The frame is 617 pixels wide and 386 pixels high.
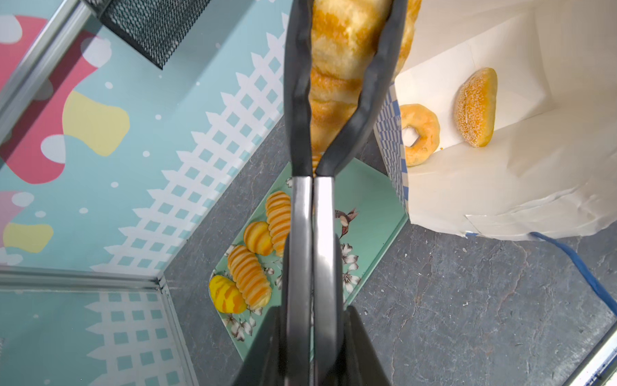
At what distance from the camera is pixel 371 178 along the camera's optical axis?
47.8 centimetres

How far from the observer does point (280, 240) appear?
0.484 m

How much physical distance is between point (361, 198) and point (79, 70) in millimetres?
572

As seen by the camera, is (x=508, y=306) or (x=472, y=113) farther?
(x=472, y=113)

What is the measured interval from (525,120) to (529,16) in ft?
0.482

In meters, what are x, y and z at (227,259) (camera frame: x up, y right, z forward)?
(-0.147, -0.190, 0.552)

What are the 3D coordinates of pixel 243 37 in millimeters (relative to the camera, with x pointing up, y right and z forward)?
(347, -155, 552)

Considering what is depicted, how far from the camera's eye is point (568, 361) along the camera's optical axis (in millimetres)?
281

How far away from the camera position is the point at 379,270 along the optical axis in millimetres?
419

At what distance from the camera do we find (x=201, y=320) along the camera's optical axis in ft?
1.896

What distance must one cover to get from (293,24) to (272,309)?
94mm

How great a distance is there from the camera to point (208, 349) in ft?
1.771

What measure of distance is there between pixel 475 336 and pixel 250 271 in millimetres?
405

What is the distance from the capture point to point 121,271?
0.673 m

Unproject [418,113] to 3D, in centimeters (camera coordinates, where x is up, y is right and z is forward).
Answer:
(13.5, 20.0, 41.4)

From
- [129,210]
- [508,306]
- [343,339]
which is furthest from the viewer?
[129,210]

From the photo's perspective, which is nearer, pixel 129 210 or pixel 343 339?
pixel 343 339

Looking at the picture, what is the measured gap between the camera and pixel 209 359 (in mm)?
530

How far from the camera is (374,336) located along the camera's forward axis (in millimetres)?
389

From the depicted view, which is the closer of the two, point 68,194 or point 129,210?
point 68,194

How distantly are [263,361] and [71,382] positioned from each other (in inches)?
26.39

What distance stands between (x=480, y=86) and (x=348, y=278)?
1.239 feet

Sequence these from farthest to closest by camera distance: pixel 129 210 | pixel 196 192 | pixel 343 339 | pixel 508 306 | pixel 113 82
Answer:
pixel 196 192, pixel 129 210, pixel 113 82, pixel 508 306, pixel 343 339
